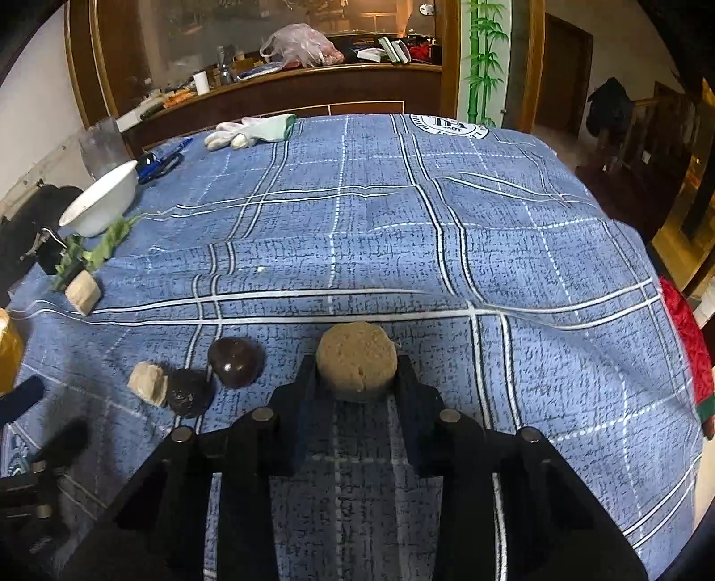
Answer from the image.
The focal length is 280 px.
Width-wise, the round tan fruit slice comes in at 32 mm.
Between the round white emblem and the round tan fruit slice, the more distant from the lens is the round white emblem.
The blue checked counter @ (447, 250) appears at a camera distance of 168 mm.
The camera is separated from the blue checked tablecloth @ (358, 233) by 185 mm.
